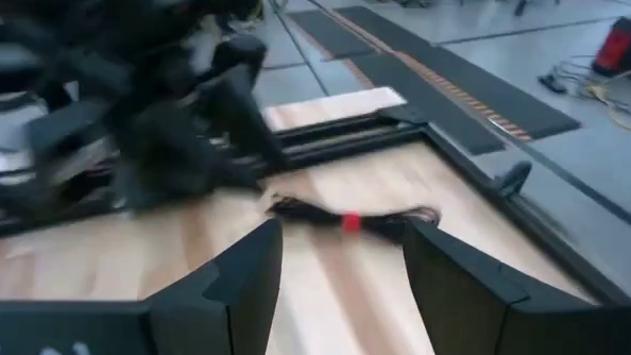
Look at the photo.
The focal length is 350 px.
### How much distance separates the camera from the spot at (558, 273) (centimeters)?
32.9 centimeters

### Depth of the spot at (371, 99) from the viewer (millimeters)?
524 millimeters

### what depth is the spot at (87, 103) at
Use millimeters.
186 millimeters

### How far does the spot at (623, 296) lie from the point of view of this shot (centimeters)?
30.0 centimeters

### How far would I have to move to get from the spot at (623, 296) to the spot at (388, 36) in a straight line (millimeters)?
2890 millimeters

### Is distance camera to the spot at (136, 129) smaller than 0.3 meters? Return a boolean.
true

